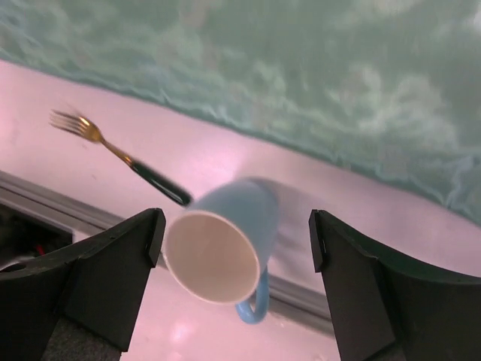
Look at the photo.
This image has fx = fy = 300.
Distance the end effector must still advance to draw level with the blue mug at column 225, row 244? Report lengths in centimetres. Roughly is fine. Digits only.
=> 5
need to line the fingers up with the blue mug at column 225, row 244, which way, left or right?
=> left
